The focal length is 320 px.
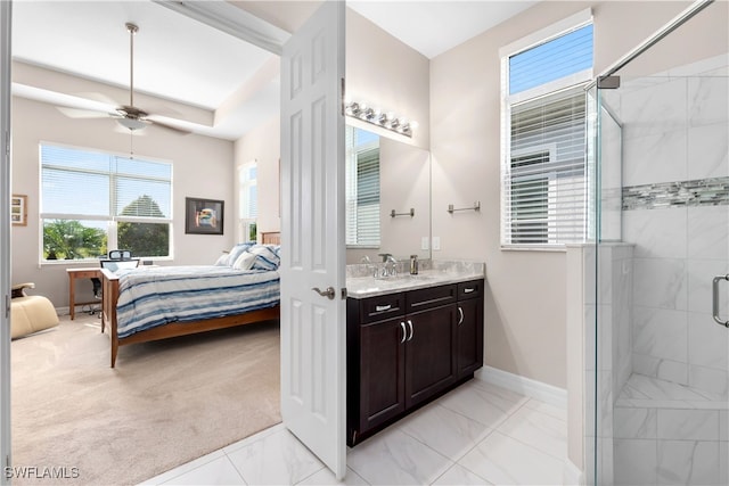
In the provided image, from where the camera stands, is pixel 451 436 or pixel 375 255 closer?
pixel 451 436

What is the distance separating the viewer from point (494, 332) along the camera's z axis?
2.66 m

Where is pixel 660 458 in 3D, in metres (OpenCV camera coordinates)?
(1.43, 1.04, 1.54)

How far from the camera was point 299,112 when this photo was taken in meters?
1.83

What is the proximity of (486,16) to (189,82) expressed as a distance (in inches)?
159

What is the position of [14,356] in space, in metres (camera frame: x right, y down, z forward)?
(-3.38, 1.10, 3.08)

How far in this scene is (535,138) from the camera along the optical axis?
96.1 inches

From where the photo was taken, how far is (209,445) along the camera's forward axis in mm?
1831

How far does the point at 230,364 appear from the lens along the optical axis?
3.02m

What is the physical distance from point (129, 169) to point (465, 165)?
5608 mm

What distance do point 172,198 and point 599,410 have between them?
6.60 m

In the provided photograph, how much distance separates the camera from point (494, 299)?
265cm

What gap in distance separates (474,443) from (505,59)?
2.80m

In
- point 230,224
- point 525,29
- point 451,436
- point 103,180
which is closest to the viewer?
point 451,436

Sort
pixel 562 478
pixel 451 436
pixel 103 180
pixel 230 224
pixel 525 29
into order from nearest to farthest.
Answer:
pixel 562 478, pixel 451 436, pixel 525 29, pixel 103 180, pixel 230 224

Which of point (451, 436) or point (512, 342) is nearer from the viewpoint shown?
point (451, 436)

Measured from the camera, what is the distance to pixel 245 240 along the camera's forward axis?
6371 millimetres

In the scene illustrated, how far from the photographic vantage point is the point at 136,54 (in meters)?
3.82

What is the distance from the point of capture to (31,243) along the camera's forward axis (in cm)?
459

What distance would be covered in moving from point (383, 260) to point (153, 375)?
222 cm

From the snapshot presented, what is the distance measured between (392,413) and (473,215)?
1.70 metres

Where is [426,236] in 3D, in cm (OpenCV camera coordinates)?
(59, -6, 302)

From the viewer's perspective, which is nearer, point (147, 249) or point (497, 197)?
point (497, 197)
